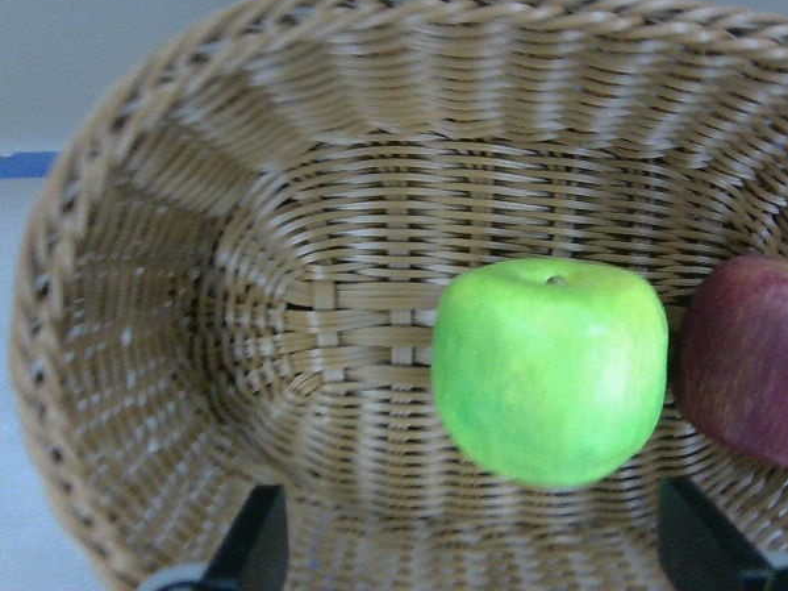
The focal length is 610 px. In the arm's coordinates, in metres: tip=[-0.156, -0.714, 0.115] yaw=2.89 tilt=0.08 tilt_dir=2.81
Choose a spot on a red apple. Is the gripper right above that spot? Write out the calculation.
Red apple: at (758, 379)
Spot straight below the gripper: (448, 431)
Gap right in the picture ≈ 0.104 m
Gap up in the picture ≈ 0.014 m
Picture right, in the arm's axes = (cos(yaw), sin(yaw)) = (cos(2.89), sin(2.89)) = (-0.969, 0.249)
Picture up, in the arm's axes = (-sin(yaw), cos(yaw)) = (-0.249, -0.969)
Move = gap right × picture right + gap up × picture up = 0.104 × (-0.969, 0.249) + 0.014 × (-0.249, -0.969) = (-0.104, 0.012) m
Goal = tip + move = (-0.156, -0.714) + (-0.104, 0.012) = (-0.260, -0.702) m
Distance to move = √((-0.104)² + 0.012²) = 0.105 m
Lined up (within 0.02 m)? 0.105 ≥ 0.02, so no
